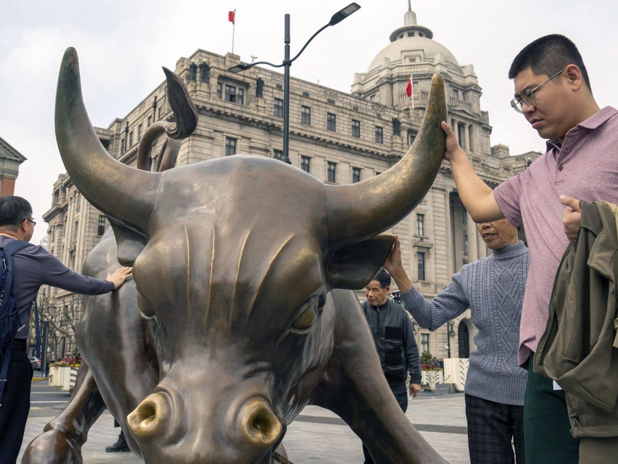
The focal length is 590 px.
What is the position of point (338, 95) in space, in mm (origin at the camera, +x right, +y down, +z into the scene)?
(2329, -10942, 47323)

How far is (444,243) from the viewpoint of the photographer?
164 ft

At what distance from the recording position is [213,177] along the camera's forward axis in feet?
8.22

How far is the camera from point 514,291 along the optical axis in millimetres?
3702

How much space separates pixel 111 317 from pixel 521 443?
248cm

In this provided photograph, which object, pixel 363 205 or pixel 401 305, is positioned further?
pixel 401 305

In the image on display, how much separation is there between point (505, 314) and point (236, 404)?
2.27 m

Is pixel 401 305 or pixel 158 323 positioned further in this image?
pixel 401 305

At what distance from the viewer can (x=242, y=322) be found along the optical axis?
208 cm

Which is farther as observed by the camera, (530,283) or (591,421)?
(530,283)

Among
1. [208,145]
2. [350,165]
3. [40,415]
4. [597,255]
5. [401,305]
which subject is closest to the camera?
[597,255]

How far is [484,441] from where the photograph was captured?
11.4ft

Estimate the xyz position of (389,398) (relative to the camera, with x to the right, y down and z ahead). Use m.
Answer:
(0.50, 1.03, 3.71)

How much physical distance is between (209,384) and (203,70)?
131ft

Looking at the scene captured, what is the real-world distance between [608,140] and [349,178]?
146ft

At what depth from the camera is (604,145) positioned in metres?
2.13

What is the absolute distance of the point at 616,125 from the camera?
214 cm

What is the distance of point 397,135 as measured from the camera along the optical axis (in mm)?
50153

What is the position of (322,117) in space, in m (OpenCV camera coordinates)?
(1.02, -8.89, 45.71)

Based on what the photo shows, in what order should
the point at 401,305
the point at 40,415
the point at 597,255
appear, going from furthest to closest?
the point at 40,415
the point at 401,305
the point at 597,255

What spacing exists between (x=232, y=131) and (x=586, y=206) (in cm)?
3877

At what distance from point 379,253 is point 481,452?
150cm

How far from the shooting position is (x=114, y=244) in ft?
14.0
